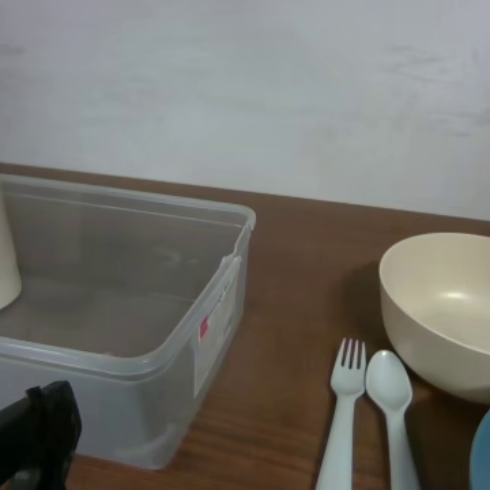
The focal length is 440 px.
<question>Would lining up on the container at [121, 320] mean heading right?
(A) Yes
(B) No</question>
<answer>B</answer>
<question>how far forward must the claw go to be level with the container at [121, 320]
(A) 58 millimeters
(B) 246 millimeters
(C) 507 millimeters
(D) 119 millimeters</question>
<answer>B</answer>
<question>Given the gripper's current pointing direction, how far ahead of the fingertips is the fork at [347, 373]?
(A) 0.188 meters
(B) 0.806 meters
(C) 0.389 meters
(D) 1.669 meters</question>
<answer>A</answer>
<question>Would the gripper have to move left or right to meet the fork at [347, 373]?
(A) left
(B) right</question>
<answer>B</answer>
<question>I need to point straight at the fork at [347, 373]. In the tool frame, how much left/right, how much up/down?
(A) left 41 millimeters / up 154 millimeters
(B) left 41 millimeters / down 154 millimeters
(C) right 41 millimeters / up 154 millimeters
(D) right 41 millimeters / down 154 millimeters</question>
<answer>D</answer>
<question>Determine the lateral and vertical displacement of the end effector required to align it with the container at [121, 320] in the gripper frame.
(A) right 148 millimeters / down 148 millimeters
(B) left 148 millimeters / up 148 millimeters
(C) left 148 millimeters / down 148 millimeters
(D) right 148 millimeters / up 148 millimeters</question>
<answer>C</answer>
